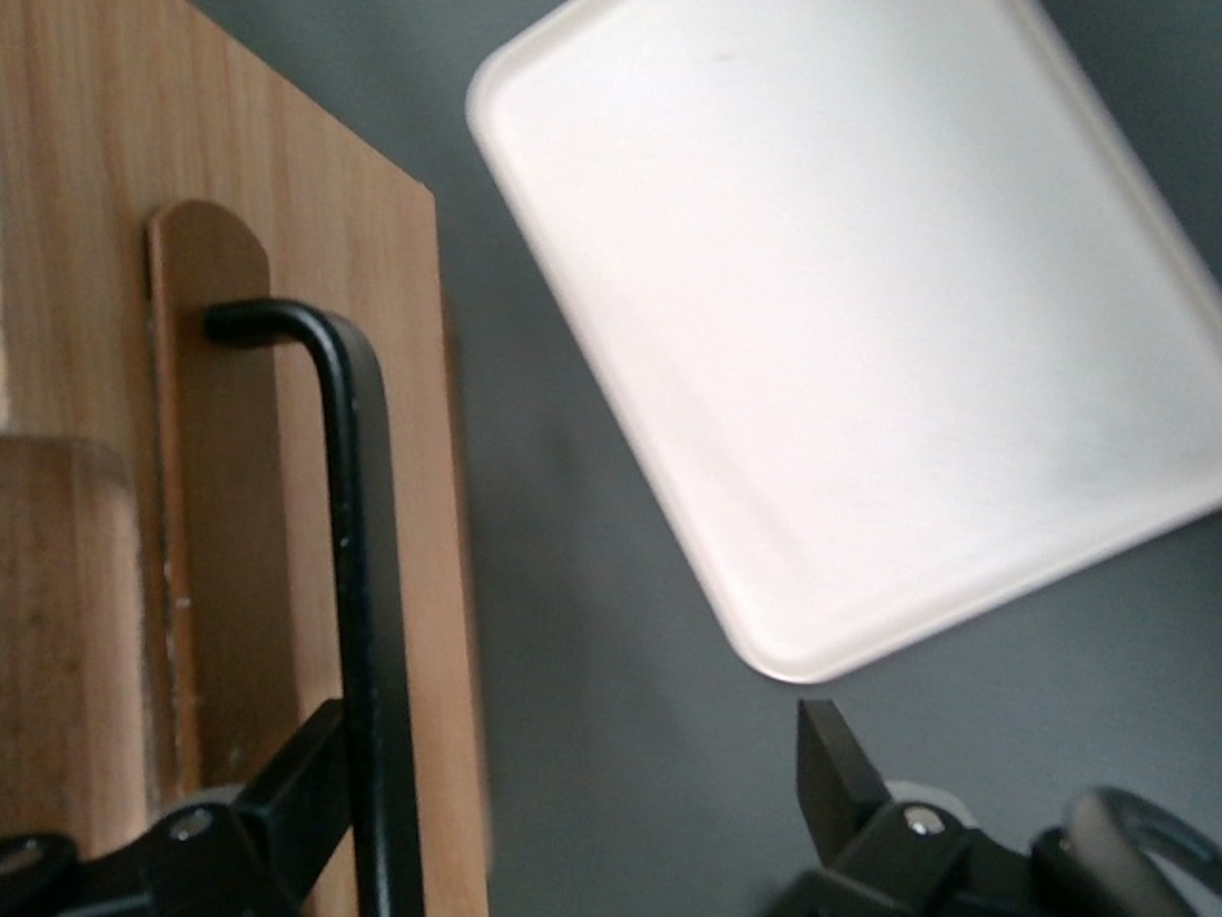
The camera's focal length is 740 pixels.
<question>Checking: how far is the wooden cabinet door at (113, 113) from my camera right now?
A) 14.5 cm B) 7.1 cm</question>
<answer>A)</answer>
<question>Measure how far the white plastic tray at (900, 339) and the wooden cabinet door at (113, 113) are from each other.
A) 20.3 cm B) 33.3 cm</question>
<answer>B)</answer>
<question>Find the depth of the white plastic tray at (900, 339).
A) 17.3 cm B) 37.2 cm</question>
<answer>B)</answer>
